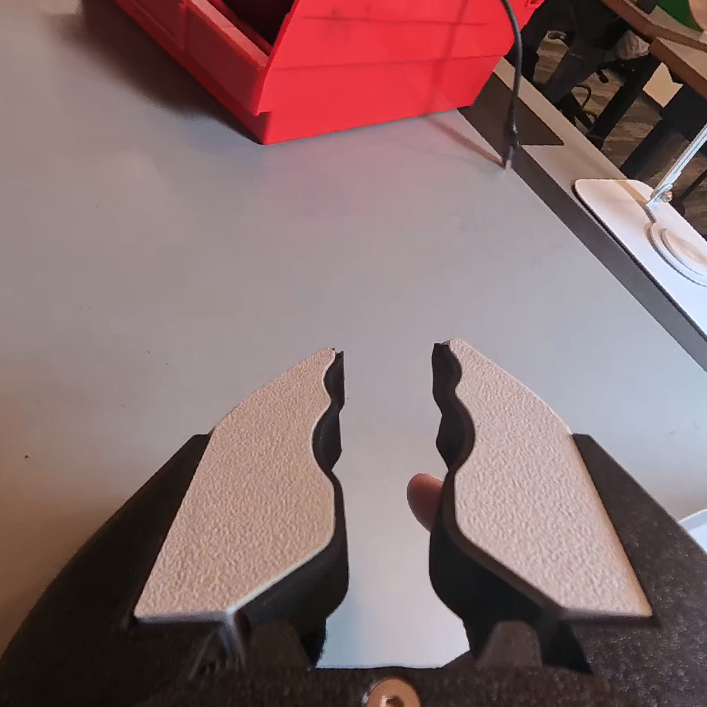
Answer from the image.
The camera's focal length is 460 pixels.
farther from camera (pixel (456, 321) vs pixel (603, 91)) = Pixel (603, 91)
depth of pixel (28, 118) = 25.0 centimetres
distance from camera to pixel (193, 515) = 7.7 centimetres
